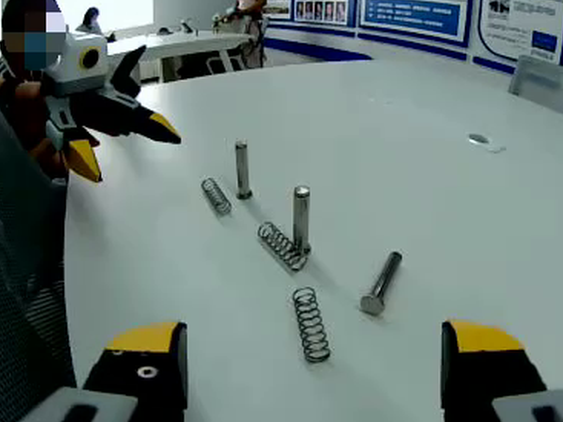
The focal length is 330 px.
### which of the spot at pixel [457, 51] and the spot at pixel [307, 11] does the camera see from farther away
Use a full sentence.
Measured from the camera, the farther of the spot at pixel [457, 51] and the spot at pixel [307, 11] is the spot at pixel [307, 11].

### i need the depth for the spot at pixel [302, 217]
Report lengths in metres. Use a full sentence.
The z-distance from the camera to the spot at pixel [302, 217] is 0.24 m.

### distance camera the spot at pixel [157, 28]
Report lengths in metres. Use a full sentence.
The camera depth at the spot at pixel [157, 28] is 3.71 m.

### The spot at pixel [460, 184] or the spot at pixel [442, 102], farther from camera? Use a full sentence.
Between the spot at pixel [460, 184] and the spot at pixel [442, 102], the object deeper in the scene is the spot at pixel [442, 102].

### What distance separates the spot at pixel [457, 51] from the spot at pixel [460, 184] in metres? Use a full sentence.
Between the spot at pixel [457, 51] and the spot at pixel [460, 184], the distance is 2.17 m.

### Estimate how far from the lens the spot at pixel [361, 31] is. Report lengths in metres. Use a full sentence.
The spot at pixel [361, 31] is at a depth of 2.61 m.

